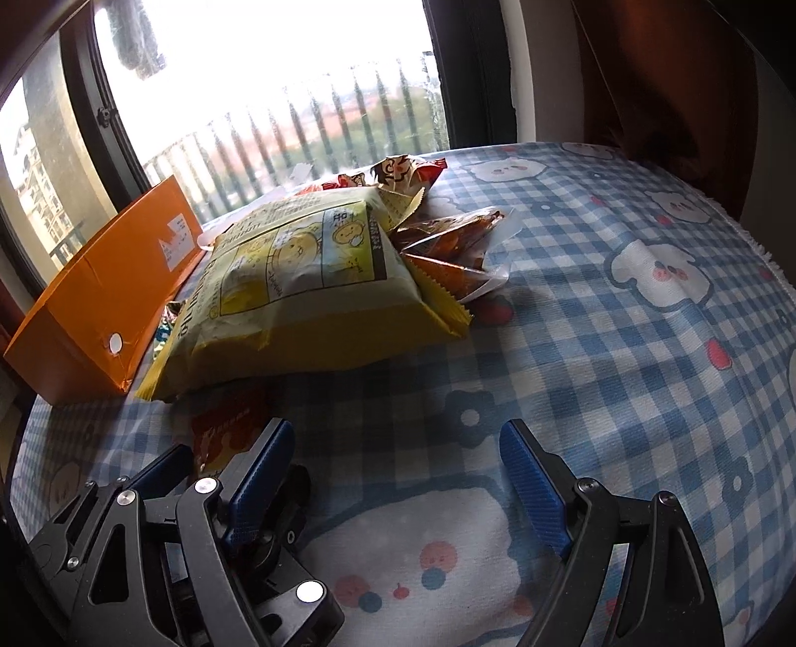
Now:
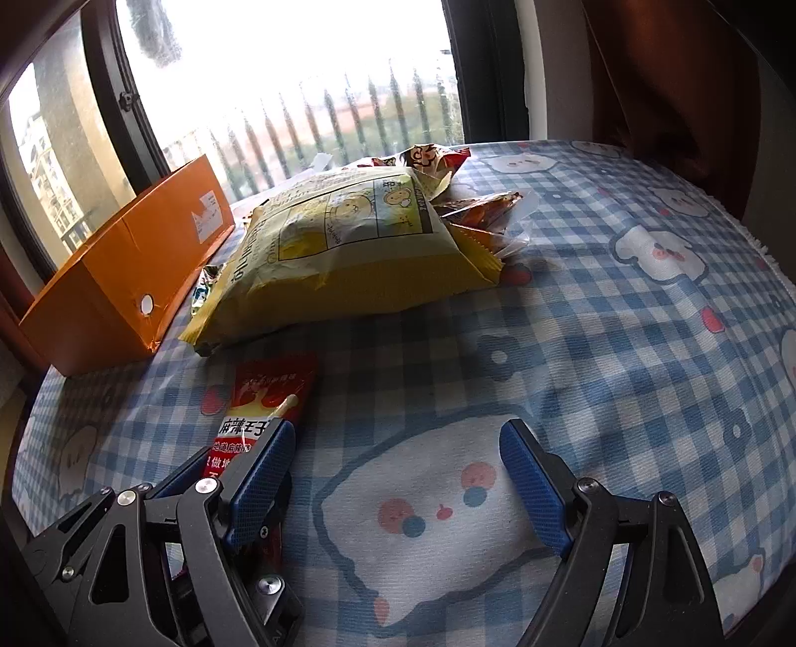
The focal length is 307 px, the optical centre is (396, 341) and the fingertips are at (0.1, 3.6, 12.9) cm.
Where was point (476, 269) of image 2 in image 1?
[440, 321]
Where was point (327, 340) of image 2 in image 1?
[284, 393]
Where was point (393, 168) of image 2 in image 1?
[354, 190]
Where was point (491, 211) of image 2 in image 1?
[467, 235]
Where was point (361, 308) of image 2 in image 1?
[311, 367]
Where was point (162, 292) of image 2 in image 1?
[131, 328]
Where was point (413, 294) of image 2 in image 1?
[367, 352]
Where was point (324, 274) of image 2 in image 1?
[266, 332]
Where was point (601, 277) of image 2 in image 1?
[595, 308]
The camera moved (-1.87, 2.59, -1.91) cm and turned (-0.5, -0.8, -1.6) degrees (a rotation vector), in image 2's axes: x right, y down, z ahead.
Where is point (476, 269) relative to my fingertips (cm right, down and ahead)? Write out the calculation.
Match in image 1: (440, 321)
Lens distortion: small
Without the rotation = (440, 321) rotated by (0.5, 0.8, 1.6) degrees = (445, 320)
Parallax in y = 320 - 269 = 51 px
Pixels from centre = 320 - 341 = -21 px
Depth = (focal length * move down - pixels from centre * move ahead) / parallax = (307 * 2.59 - (-21) * (-1.91)) / 51 = (795.13 - 40.11) / 51 = 755.02 / 51 = 14.8 cm
Right of the camera ~ 4.0 cm
Down from the camera ~ -3.6 cm
Offset = (right, down, depth) - fingertips = (4.0, -3.6, 14.8) - (0.1, 3.6, 12.9) = (3.9, -7.2, 1.9) cm
If I closed now, would that point be between the fingertips? no
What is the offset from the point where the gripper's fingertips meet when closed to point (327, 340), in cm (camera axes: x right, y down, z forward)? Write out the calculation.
Match in image 1: (284, 393)
Lens distortion: small
Without the rotation = (284, 393) rotated by (0.5, 0.8, 1.6) degrees = (288, 387)
Parallax in y = 387 - 340 = 47 px
Pixels from centre = 387 - 341 = 46 px
Depth = (focal length * move down - pixels from centre * move ahead) / parallax = (307 * 2.59 - 46 * (-1.91)) / 47 = (795.13 - (-87.86)) / 47 = 882.99 / 47 = 18.8 cm
Right of the camera = (x - centre x) * depth / focal length = (327 - 396) * 18.8 / 307 = -4.2 cm
Down from the camera = (y - centre y) * depth / focal length = (340 - 341) * 18.8 / 307 = -0.1 cm
Offset = (right, down, depth) - fingertips = (-4.2, -0.1, 18.8) - (0.1, 3.6, 12.9) = (-4.3, -3.7, 5.9) cm
If I closed now, would that point be between the fingertips? no
